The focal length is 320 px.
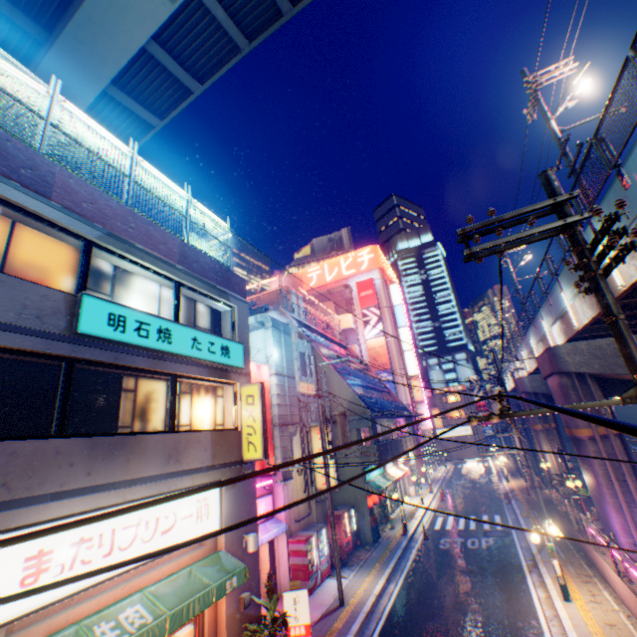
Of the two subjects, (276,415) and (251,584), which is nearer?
(251,584)

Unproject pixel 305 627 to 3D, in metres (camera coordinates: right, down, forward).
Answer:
(-0.42, 9.67, 9.97)

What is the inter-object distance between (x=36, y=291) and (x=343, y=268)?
4511 cm

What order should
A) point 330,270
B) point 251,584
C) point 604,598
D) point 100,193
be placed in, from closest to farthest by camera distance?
1. point 100,193
2. point 251,584
3. point 604,598
4. point 330,270

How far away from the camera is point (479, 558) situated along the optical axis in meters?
15.5

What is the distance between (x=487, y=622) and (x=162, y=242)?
641 inches

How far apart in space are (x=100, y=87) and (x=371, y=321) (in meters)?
36.4

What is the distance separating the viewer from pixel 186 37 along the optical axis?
50.1 feet

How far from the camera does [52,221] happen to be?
7141 millimetres

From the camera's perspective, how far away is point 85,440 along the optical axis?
6.54 meters

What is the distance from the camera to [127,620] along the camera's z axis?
244 inches

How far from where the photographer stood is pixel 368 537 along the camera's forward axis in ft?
62.8

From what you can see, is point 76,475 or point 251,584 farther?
point 251,584

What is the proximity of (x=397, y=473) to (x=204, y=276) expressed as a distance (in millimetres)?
22845

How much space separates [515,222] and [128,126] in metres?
22.3

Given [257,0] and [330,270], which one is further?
[330,270]

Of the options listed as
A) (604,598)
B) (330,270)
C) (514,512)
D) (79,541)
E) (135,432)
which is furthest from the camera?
(330,270)

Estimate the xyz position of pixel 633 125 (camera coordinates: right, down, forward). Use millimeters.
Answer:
(7202, -4403, 7281)

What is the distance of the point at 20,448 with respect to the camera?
5594mm

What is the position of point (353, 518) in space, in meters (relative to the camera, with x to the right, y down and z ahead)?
(2.17, 12.23, 19.52)

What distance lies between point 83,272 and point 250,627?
10.6m

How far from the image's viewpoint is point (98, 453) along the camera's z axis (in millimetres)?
6695

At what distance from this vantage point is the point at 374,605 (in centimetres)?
1248
